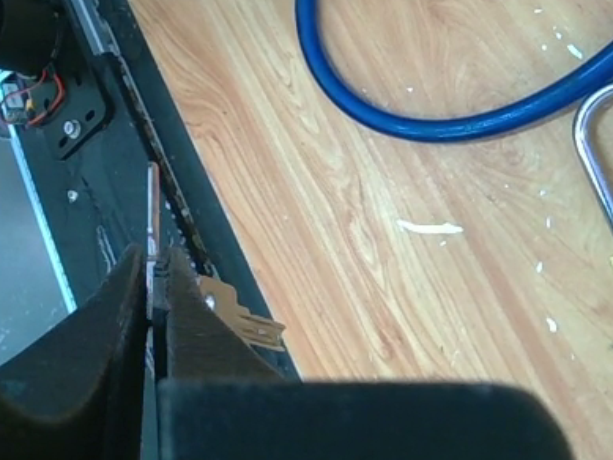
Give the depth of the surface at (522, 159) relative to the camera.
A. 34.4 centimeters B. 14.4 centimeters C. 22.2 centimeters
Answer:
A
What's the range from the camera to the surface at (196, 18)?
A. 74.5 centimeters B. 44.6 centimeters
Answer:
B
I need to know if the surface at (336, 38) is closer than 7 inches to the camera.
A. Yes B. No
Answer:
B
